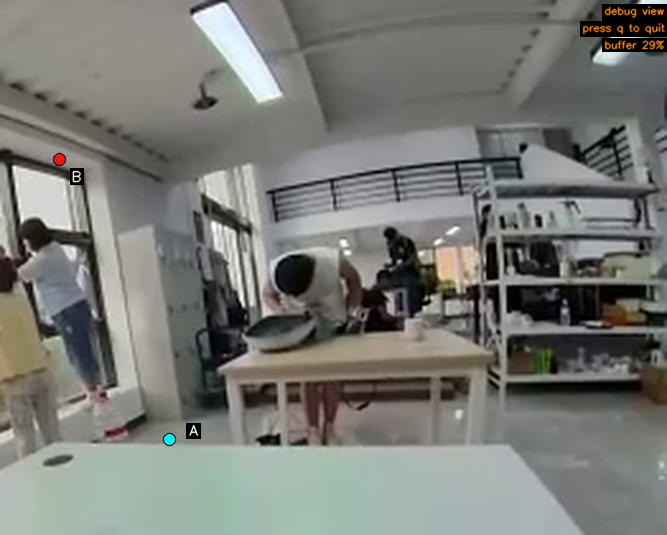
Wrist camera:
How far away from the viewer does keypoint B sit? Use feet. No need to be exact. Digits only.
10

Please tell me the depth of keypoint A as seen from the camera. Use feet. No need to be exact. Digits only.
9

